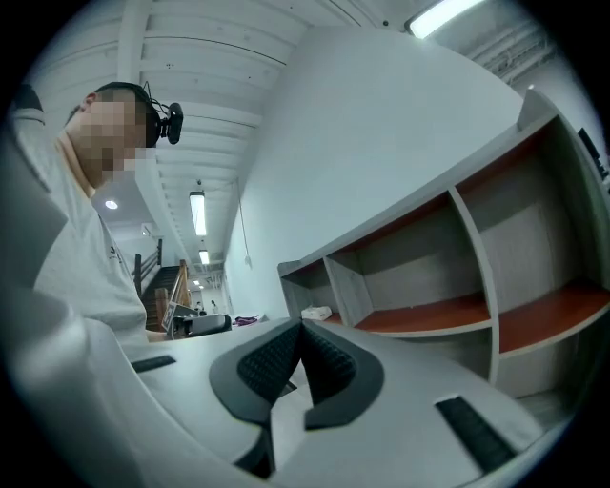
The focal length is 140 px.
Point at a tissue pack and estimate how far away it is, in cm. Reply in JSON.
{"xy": [315, 312], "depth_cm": 48.1}
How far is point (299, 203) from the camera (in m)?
0.692
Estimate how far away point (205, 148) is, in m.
1.271
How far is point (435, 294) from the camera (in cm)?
26.3
